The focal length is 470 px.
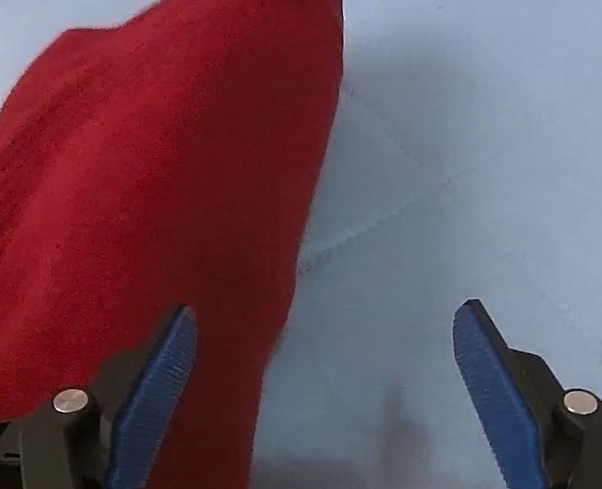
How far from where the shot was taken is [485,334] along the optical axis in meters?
0.098

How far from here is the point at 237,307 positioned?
15.6 cm

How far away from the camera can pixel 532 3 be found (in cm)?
29.0

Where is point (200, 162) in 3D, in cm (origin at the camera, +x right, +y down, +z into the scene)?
(-3.5, -2.8, 16.0)

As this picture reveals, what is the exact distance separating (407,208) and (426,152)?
3.7 centimetres

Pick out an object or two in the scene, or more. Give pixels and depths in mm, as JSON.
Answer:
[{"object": "red garment", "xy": [165, 199], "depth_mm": 152}]

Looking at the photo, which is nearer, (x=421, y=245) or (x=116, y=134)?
(x=116, y=134)

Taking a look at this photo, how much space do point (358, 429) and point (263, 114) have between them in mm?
128

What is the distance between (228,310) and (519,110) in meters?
0.196

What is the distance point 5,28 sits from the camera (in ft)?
1.446

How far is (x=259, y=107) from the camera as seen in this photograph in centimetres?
17.8

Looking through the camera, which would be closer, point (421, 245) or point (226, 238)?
point (226, 238)

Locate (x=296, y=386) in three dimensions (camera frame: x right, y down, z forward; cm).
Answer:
(-0.2, 5.8, 18.4)

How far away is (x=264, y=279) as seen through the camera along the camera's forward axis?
6.54 inches

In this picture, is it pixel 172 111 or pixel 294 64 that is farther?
pixel 294 64

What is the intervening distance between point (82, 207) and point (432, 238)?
0.486 ft

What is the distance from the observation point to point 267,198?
172mm

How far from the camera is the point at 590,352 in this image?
165 millimetres
